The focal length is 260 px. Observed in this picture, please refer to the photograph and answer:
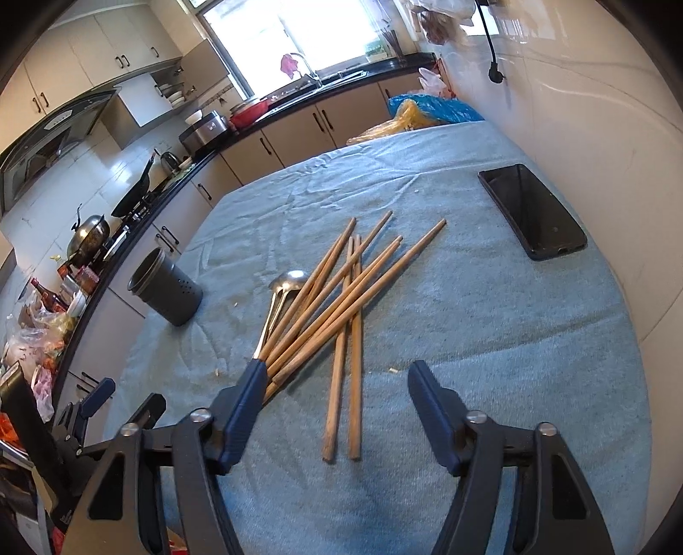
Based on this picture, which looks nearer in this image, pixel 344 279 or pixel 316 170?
pixel 344 279

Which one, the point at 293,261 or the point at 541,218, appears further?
the point at 293,261

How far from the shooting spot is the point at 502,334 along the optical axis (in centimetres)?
17.0

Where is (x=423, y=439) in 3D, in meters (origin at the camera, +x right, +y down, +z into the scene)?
(0.058, 0.097, 0.150)

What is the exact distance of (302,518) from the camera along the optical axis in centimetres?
13.8

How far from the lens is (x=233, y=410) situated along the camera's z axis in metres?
0.082

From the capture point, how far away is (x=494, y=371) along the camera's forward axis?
0.157 meters

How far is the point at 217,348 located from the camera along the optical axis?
28.6 cm

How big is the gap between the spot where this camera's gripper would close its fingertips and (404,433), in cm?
7.9

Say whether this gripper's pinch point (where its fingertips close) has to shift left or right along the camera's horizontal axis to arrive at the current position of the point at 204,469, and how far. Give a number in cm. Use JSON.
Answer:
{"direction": "left", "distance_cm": 3.7}

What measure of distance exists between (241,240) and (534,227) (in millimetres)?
430

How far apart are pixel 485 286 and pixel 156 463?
247mm

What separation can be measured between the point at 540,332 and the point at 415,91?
1244 millimetres

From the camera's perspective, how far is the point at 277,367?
8.79 inches

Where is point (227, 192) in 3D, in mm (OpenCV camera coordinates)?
(-710, -663, 1504)

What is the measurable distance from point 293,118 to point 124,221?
3.694ft

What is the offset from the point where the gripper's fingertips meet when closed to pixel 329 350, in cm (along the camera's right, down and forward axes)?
(-0.8, 1.2, 9.7)

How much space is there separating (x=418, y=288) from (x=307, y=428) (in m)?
0.153

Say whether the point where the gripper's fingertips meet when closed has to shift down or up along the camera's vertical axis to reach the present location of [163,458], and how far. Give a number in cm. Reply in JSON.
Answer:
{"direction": "down", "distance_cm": 2.0}

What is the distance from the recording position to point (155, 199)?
1172 mm

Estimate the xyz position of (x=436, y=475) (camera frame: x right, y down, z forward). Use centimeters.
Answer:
(6.4, 11.6, 13.1)

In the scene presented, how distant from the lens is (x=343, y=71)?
1.305 metres

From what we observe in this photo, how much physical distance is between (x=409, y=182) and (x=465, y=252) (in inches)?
6.25

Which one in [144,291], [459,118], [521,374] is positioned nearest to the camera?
[521,374]

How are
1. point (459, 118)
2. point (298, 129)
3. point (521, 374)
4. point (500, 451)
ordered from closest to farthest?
point (500, 451), point (521, 374), point (459, 118), point (298, 129)

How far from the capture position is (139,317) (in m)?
0.897

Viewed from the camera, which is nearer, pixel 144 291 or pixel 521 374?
pixel 521 374
